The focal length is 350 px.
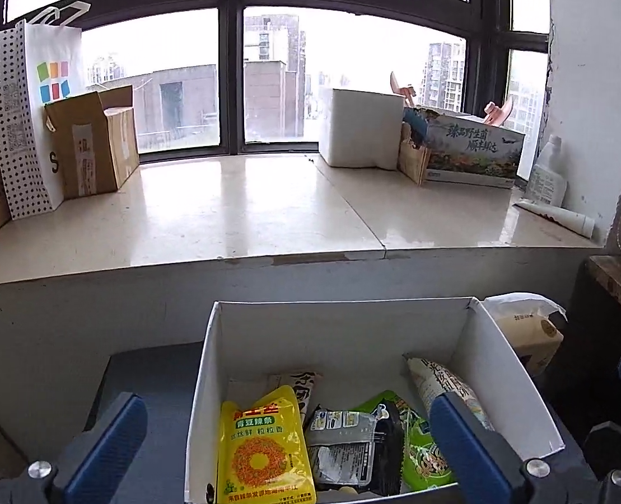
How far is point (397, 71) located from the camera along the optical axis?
81.9 centimetres

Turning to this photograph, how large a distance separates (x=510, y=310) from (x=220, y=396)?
363mm

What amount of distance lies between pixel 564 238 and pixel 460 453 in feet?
2.158

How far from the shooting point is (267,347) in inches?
13.99

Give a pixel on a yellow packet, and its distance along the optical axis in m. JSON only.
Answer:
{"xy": [266, 454], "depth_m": 0.259}

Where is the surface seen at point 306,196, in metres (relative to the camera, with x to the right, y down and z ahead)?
(-0.007, -0.096, 0.583)

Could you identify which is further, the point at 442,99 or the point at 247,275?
the point at 442,99

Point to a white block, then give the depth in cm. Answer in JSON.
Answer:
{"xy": [364, 127], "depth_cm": 71.4}

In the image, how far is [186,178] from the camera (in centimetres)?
66.5

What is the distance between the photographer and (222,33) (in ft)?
2.327

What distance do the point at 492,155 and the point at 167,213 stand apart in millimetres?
720

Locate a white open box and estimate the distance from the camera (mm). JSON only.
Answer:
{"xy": [342, 309], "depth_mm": 344}

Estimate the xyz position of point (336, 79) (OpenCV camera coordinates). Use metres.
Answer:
(0.076, -0.473, 0.853)

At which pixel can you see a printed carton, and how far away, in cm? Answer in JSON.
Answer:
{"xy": [471, 149], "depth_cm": 71.1}

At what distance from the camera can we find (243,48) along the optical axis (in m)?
0.761

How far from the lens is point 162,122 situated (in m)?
0.804

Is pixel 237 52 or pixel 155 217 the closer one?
pixel 155 217

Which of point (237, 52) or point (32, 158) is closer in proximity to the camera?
point (32, 158)

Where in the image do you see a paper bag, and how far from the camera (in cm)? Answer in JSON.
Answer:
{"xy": [40, 116], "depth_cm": 46.8}

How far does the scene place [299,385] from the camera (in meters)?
0.344

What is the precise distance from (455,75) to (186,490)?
3.759ft

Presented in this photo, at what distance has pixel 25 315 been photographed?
0.346m
